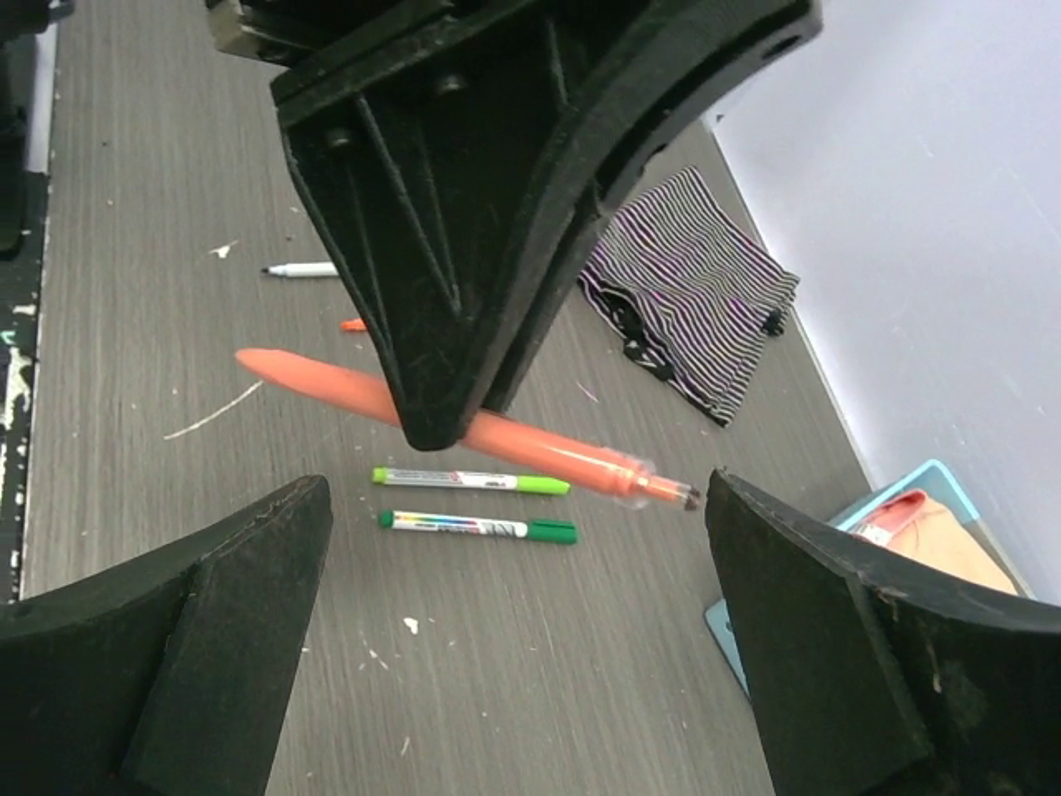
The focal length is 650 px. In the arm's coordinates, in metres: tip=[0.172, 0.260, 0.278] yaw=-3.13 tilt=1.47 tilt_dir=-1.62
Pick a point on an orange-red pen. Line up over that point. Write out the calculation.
Orange-red pen: at (605, 471)
Where the gripper would land: (274, 677)
Gap right in the picture ≈ 0.014 m
Gap up in the picture ≈ -0.002 m
Picture right, in the arm's axes = (cos(yaw), sin(yaw)) = (cos(-3.13), sin(-3.13)) = (-1.000, -0.012)
Picture up, in the arm's axes = (-sin(yaw), cos(yaw)) = (0.012, -1.000)
Move = gap right · picture right + gap up · picture up = 0.014 · (-1.000, -0.012) + (-0.002) · (0.012, -1.000) = (-0.014, 0.002) m
Target = tip + move = (0.172, 0.260) + (-0.014, 0.002) = (0.158, 0.262) m
Distance to move = √((-0.014)² + 0.002²) = 0.014 m
Lined up to begin with (within 0.02 m)? 0.014 < 0.02, so yes
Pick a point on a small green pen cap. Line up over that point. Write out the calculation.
Small green pen cap: at (557, 531)
Where the gripper would land: (274, 677)
Gap right in the picture ≈ 0.167 m
Gap up in the picture ≈ 0.107 m
Picture right, in the arm's axes = (cos(yaw), sin(yaw)) = (cos(-3.13), sin(-3.13)) = (-1.000, -0.012)
Picture up, in the arm's axes = (-sin(yaw), cos(yaw)) = (0.012, -1.000)
Move = gap right · picture right + gap up · picture up = 0.167 · (-1.000, -0.012) + 0.107 · (0.012, -1.000) = (-0.166, -0.109) m
Target = tip + move = (0.172, 0.260) + (-0.166, -0.109) = (0.006, 0.151) m
Distance to move = √((-0.166)² + (-0.109)²) = 0.199 m
Lined up to begin with (within 0.02 m)? 0.199 ≥ 0.02, so no
